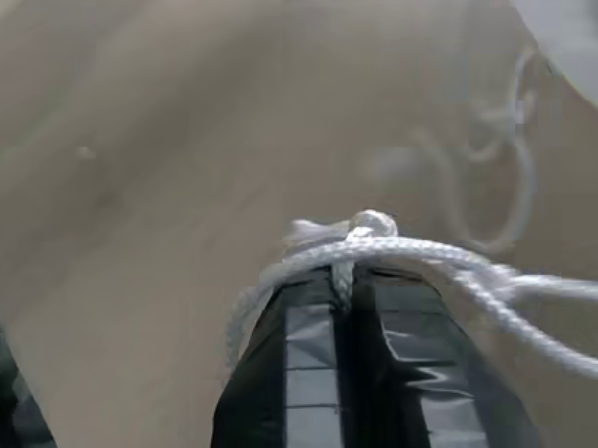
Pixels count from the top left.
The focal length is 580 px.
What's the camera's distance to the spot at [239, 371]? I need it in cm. 6.9 centimeters
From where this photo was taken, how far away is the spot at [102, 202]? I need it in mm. 209 millimeters
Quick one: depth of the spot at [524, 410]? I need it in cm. 6.4 centimeters
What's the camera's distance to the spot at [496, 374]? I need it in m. 0.066 meters
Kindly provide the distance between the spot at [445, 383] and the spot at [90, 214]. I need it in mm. 174 millimeters
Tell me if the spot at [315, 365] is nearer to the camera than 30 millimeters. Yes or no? no
